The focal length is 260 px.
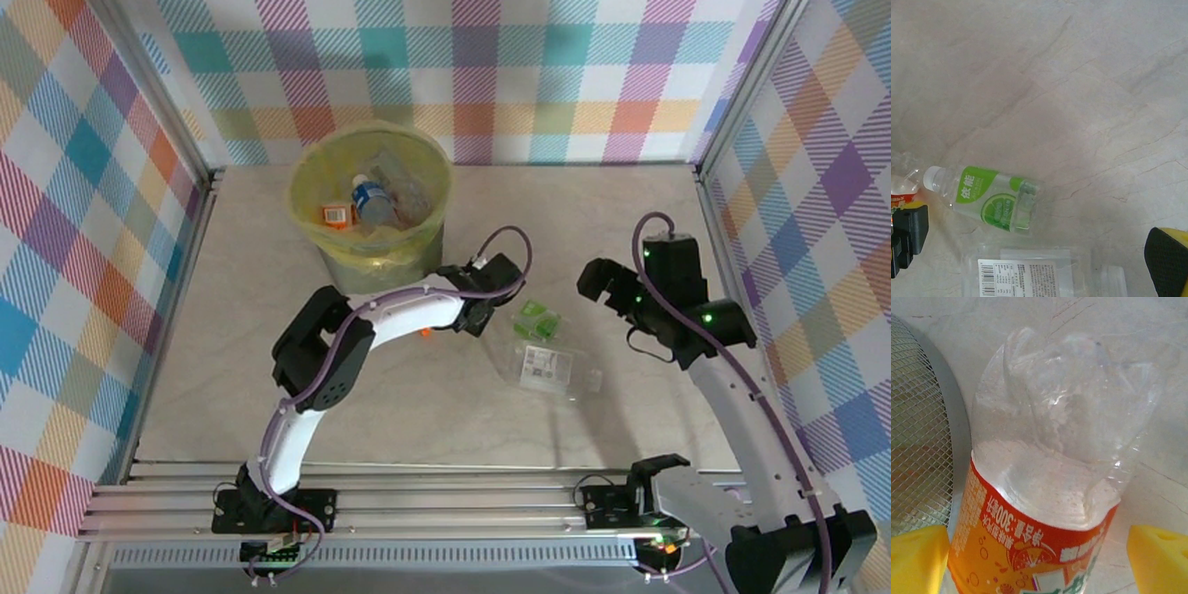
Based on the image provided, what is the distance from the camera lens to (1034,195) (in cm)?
26.3

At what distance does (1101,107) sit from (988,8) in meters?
0.236

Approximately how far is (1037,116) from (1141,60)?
134 millimetres

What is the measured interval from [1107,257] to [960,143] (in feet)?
0.768

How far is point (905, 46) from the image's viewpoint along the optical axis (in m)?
0.427

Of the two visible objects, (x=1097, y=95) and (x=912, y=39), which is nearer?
(x=1097, y=95)

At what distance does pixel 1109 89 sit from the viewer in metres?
0.306

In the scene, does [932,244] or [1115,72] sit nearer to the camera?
[1115,72]

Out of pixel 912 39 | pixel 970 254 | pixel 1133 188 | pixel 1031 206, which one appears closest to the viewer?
pixel 1031 206

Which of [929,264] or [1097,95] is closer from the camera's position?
[1097,95]

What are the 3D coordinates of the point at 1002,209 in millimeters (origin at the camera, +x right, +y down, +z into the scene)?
(-38, 63, 263)

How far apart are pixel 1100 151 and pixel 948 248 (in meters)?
0.236

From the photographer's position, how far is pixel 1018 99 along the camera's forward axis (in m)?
0.341

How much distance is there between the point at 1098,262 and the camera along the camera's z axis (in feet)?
0.922

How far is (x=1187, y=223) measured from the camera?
263 millimetres

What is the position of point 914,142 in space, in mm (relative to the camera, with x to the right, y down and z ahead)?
(-196, -10, 387)

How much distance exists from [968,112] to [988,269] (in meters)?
0.209

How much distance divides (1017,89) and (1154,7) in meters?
0.184

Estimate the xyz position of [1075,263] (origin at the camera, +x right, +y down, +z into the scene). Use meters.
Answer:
(0.034, 0.111, 0.254)

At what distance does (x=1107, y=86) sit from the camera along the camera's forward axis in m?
0.307

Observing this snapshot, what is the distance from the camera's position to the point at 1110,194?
0.946 feet

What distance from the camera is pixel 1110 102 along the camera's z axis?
303 millimetres

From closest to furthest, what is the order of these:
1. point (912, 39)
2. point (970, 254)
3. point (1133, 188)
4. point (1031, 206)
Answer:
point (1031, 206) → point (1133, 188) → point (970, 254) → point (912, 39)
